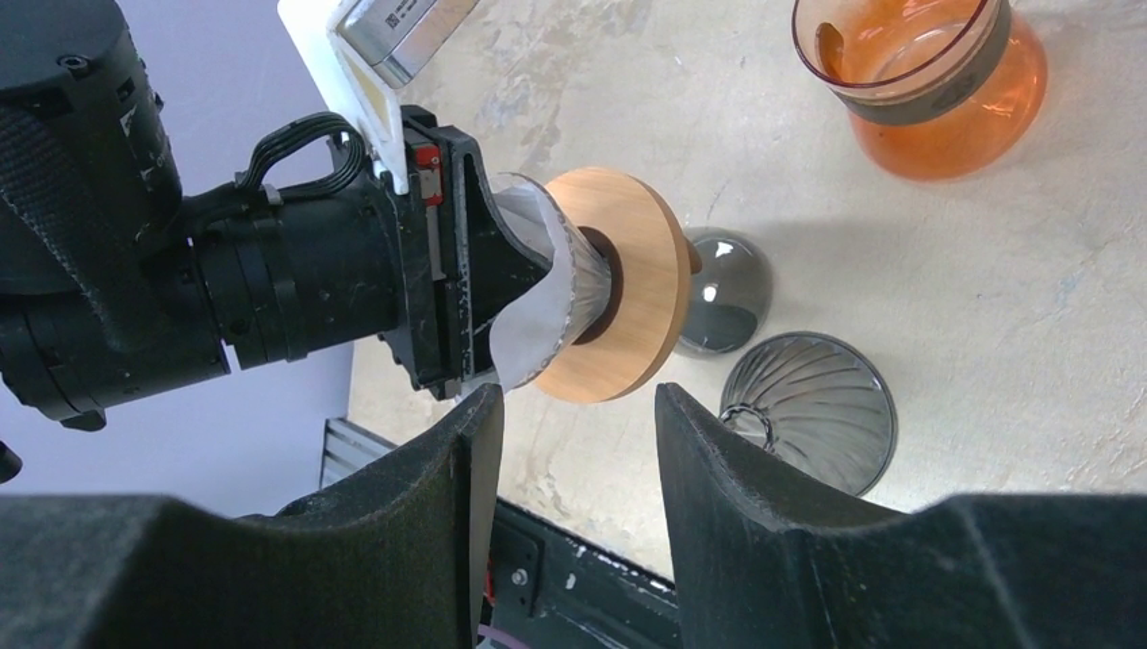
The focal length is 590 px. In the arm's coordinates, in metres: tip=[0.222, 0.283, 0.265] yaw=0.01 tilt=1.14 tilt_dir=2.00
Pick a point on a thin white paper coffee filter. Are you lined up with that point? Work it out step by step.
Thin white paper coffee filter: pixel (543, 321)
Where the gripper would land if it went straight down: (871, 386)
Gap right in the image ~ -0.072 m
Gap up in the image ~ 0.029 m
Image right, in the arm's axes = (cos(yaw), sin(yaw)) = (cos(0.01), sin(0.01)) = (1.000, 0.010)
Image up, in the arm's axes = (-sin(yaw), cos(yaw)) = (-0.010, 1.000)
Move = gap right * image right + gap up * image up = -0.072 * (1.000, 0.010) + 0.029 * (-0.010, 1.000) = (-0.072, 0.028) m
Goal = tip + move = (0.222, 0.283) + (-0.072, 0.028) = (0.150, 0.311) m
Distance to move = sqrt((-0.072)**2 + 0.028**2) = 0.077 m
Lined up (within 0.02 m)? 0.077 >= 0.02, so no
